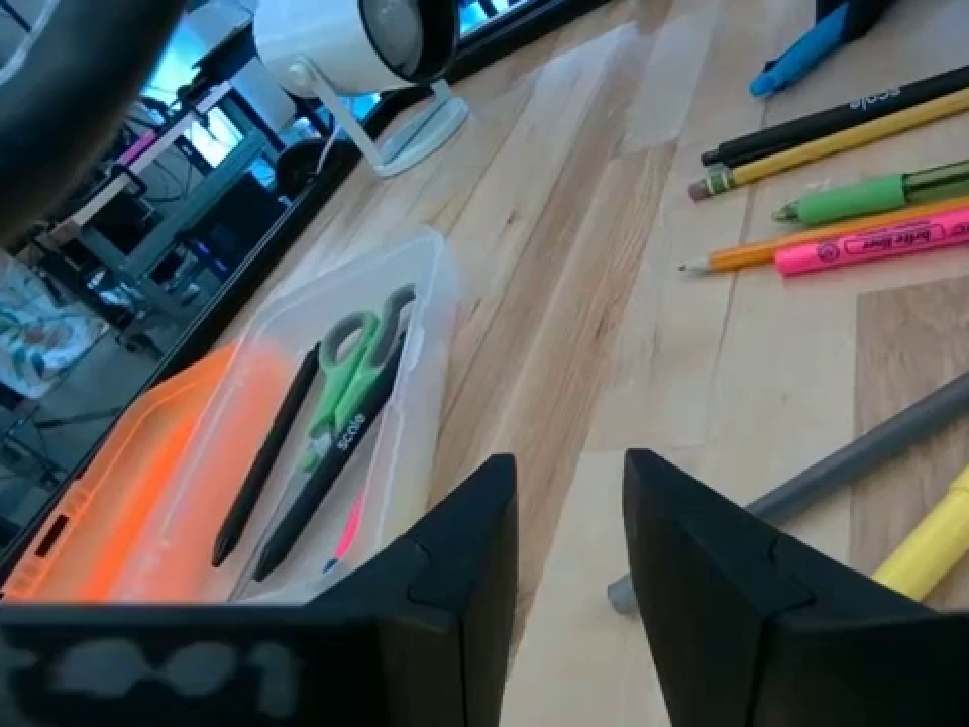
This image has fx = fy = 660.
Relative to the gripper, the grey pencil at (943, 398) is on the right.
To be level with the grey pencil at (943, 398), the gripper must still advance 5.6 centimetres.
